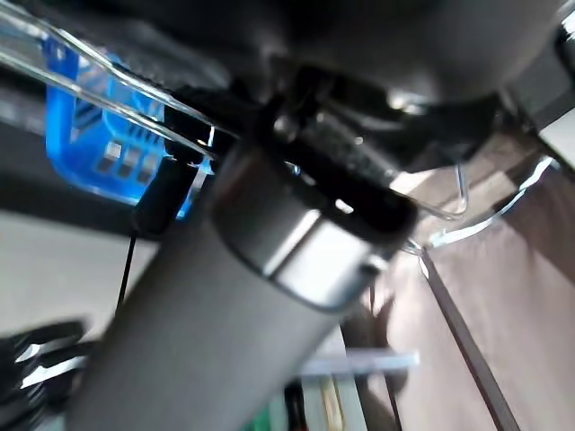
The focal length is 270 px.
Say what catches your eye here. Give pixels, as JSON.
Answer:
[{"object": "wire handle", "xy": [136, 85]}]

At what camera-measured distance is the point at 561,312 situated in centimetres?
63.1

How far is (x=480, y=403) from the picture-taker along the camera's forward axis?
718mm

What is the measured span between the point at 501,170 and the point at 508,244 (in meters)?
0.224

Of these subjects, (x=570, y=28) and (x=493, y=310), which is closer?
(x=570, y=28)

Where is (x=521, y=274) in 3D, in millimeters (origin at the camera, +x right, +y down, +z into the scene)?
(610, 122, 709)

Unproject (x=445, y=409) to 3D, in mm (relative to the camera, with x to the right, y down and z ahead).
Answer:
(448, 528, 778)

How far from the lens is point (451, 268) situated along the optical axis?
84.5 centimetres

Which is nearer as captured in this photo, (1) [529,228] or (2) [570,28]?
(2) [570,28]

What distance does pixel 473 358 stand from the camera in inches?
29.48

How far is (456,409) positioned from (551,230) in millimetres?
548

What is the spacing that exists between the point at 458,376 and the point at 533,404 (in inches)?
6.76

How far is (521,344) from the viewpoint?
0.678 meters

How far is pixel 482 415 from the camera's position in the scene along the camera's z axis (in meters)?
0.708

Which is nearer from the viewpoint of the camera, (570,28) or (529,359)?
(570,28)

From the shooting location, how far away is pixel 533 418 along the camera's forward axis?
62.7cm

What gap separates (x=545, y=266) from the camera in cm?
67.3

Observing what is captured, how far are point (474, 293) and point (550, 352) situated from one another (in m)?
0.205
